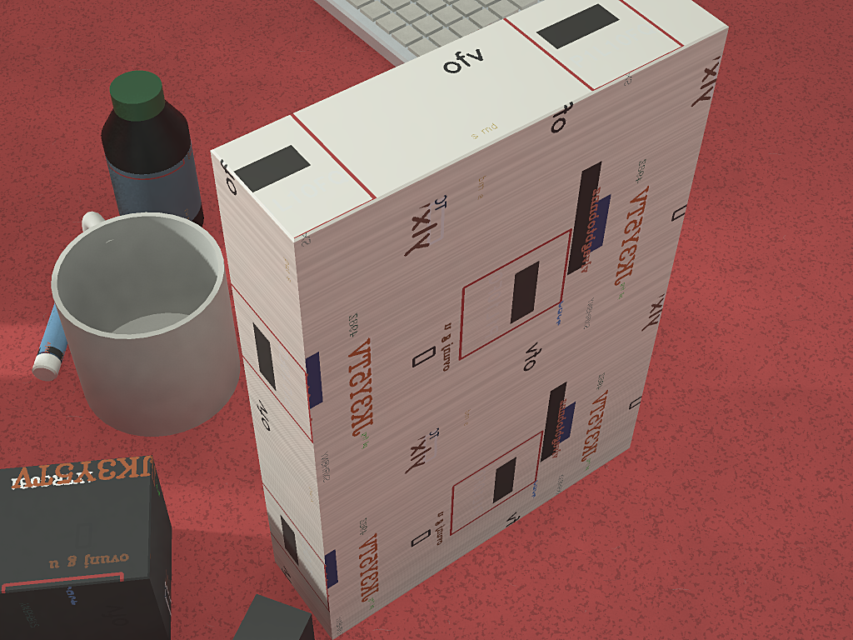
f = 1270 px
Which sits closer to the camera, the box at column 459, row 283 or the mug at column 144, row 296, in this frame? The box
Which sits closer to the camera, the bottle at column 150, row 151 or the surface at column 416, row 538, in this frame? The surface at column 416, row 538
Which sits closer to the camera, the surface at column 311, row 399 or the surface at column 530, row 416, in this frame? The surface at column 311, row 399
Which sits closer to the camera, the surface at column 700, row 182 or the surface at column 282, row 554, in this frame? The surface at column 282, row 554
